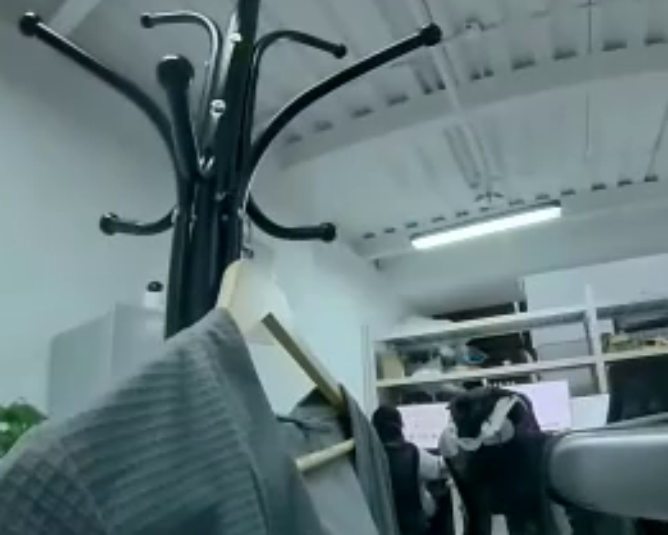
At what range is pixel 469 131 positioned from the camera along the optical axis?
2335 millimetres

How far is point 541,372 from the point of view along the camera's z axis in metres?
2.56

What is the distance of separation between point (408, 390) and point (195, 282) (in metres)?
3.24

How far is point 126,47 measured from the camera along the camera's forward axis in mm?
1792

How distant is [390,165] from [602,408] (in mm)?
2176

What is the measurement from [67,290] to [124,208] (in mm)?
471

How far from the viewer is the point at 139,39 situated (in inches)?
69.34

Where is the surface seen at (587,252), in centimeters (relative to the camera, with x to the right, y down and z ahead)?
(225.7, -21.5, 303.0)

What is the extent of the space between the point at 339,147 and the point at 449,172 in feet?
3.07

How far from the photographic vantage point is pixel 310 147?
2.47 meters

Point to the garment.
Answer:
(136, 474)

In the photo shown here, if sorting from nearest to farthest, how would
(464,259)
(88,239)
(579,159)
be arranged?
1. (88,239)
2. (579,159)
3. (464,259)

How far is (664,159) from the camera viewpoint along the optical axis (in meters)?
2.31

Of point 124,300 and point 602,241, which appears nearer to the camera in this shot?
point 124,300

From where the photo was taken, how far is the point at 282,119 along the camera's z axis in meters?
0.34

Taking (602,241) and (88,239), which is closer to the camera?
(88,239)

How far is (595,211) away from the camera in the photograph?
109.76 inches

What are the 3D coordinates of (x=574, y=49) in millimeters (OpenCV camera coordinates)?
(1170, -1188, 1674)
